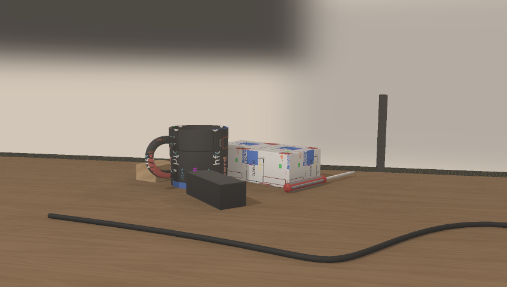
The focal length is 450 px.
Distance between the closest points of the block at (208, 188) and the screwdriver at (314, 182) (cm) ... 7
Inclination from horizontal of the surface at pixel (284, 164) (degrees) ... 90
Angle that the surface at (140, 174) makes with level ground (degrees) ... 90
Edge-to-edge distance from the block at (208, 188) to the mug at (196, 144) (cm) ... 1
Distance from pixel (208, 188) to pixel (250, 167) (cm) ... 12
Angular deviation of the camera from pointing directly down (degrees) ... 83
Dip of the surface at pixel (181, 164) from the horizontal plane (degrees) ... 89
